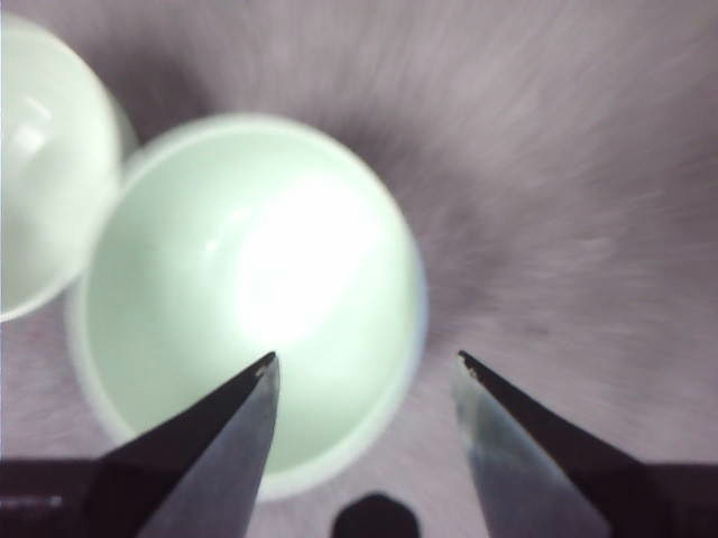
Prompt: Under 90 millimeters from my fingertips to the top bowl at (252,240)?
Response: No.

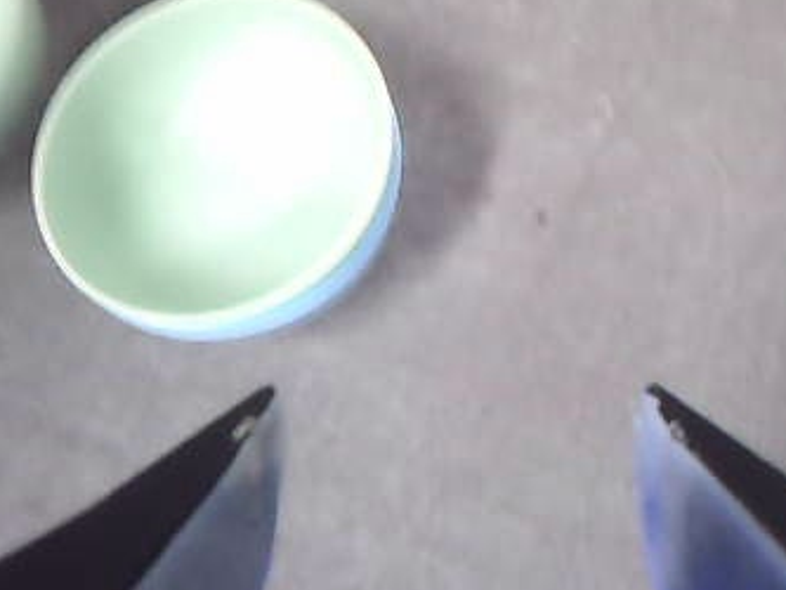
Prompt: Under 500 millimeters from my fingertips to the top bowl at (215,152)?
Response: Yes.

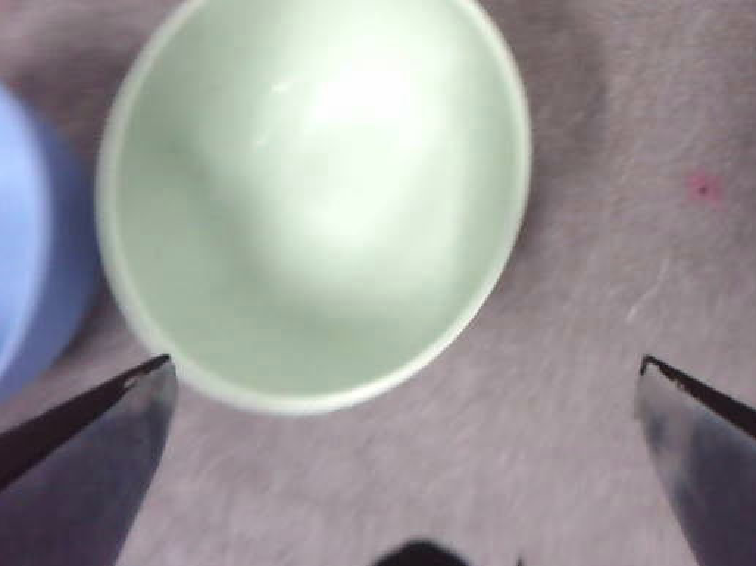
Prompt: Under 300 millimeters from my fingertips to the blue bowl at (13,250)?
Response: Yes.

